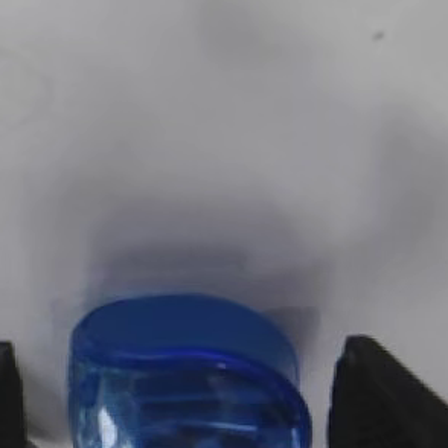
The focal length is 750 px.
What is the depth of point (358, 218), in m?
0.13
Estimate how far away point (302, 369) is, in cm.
13.8
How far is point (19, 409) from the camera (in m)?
0.11
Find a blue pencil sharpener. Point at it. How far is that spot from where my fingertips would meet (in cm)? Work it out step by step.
Where the fingertips would meet: at (172, 361), depth ≈ 12.1 cm
Blue pencil sharpener: at (186, 407), depth ≈ 12.1 cm
Ahead = object depth − fingertip depth = 12.1 − 12.1 = 0.0 cm
Right of the fingertips ≈ 0.2 cm
Down from the fingertips ≈ 0.7 cm
Straight-line distance = √(ahead² + right² + down²) = √(0.0² + 0.2² + 0.7²) = 0.7 cm
